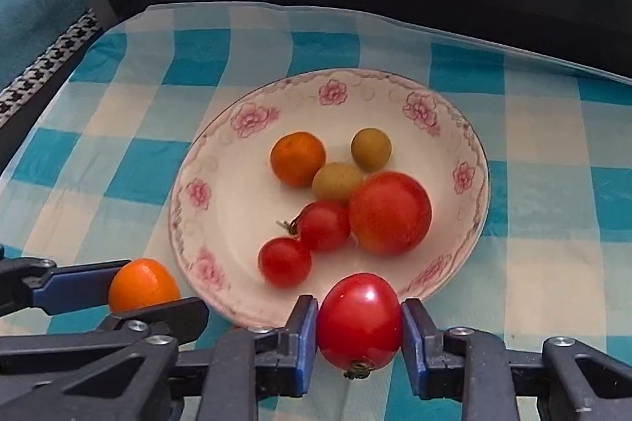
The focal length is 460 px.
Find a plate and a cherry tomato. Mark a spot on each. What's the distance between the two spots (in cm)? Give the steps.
Plate: pixel (228, 204), depth ≈ 28.7 cm
Cherry tomato: pixel (359, 323), depth ≈ 13.1 cm
Difference across the image ≈ 8.8 cm
Depth difference = 28.7 − 13.1 = 15.6 cm
Total distance = √(difference across the image² + depth difference²) = √(8.8² + 15.6²) = 17.9 cm
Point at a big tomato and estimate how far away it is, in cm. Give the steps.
Position in the image: (390, 208)
Edge pixels: (352, 232), (427, 195)
Size in the image = √((427 − 352)² + (232 − 195)²) = 84 px
Real size ≈ 4.3 cm
Distance = focal length × real size / size in the image = 460 × 4.3 / 84 = 23.5 cm
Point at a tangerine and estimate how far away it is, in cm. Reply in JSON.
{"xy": [142, 283], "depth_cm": 17.1}
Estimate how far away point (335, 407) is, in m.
0.220
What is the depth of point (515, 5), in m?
0.290
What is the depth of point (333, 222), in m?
0.250
